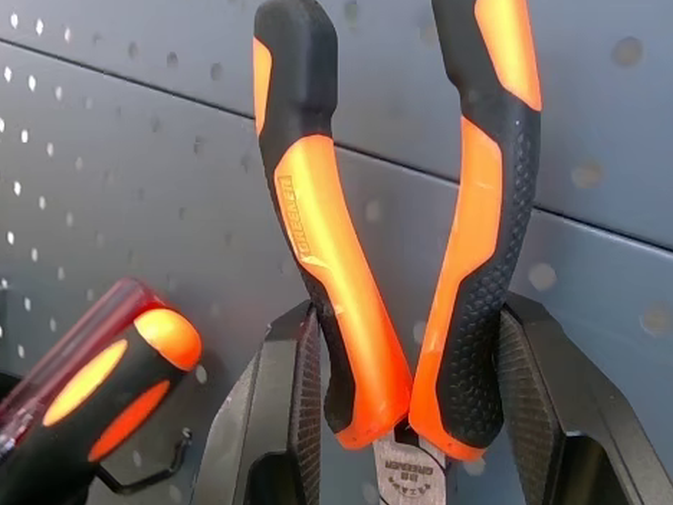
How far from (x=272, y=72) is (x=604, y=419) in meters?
0.095

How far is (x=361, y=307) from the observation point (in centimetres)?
10.6

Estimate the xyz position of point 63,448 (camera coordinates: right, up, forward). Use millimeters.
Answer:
(-77, -56, 162)

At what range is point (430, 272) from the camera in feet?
0.497

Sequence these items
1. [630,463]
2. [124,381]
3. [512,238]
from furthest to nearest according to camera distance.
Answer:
[124,381]
[512,238]
[630,463]

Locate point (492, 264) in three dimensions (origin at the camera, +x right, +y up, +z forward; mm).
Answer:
(26, -2, 94)

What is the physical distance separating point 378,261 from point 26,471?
11.6 centimetres

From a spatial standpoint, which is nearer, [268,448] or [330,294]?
[268,448]

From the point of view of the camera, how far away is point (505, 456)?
0.455ft

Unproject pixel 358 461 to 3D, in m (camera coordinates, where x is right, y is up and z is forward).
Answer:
(0.007, -0.062, 0.166)

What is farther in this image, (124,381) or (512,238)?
(124,381)

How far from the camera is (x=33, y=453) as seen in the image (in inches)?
6.35

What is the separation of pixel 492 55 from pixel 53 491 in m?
0.163

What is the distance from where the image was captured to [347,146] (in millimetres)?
170

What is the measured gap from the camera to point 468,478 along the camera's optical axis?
0.145 meters

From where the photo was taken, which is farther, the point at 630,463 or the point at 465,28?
the point at 465,28

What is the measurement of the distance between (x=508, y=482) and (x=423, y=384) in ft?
0.184

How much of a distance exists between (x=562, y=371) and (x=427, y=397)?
28 millimetres

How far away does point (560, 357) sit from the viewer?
86 mm

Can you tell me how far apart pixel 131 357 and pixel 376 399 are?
0.298ft

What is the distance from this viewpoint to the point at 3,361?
0.292 metres

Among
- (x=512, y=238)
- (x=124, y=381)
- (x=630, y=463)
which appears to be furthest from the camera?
(x=124, y=381)

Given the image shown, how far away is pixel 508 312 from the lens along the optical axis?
10.1 cm
